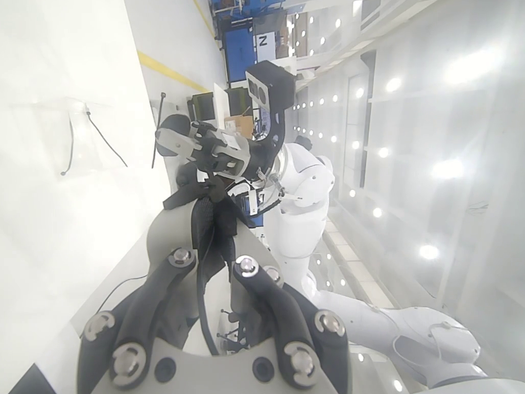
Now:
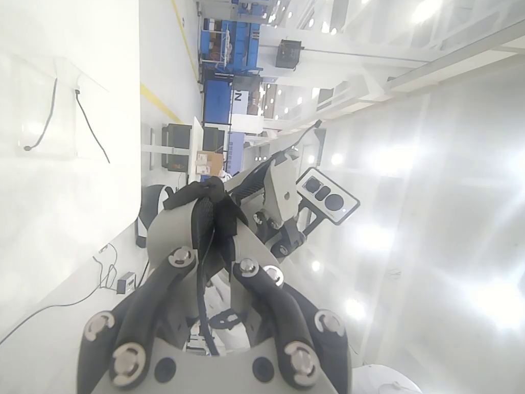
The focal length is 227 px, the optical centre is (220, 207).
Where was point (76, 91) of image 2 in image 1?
[87, 113]
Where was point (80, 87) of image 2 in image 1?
[90, 109]
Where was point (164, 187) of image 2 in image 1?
hidden
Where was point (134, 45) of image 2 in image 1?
[128, 44]
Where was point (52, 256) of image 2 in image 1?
[103, 247]
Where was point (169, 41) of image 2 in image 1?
[176, 3]
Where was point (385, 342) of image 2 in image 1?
[470, 283]
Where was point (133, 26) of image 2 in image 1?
[122, 27]
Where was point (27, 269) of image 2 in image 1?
[88, 260]
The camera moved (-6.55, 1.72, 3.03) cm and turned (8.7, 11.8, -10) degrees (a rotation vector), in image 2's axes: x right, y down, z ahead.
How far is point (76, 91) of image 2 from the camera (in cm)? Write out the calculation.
Same point in image 1: (87, 113)
Lens distortion: small
Without the rotation = (87, 113) rotated by (-8.7, -11.8, 10) degrees = (44, 114)
Shift in x = 44 − 76 = -32 px
Pixels from centre = 44 − 220 = -176 px
Depth = (focal length × move right − pixels from centre × move ahead) / shift = (227 × (-6.55) − (-176) × 3.03) / (-32) = (-1486.85 − (-533.28)) / (-32) = -953.57 / (-32) = 29.8 cm
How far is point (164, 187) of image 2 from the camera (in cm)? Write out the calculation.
Same point in image 1: hidden, so can't triangulate
Depth ≈ 250.4 cm
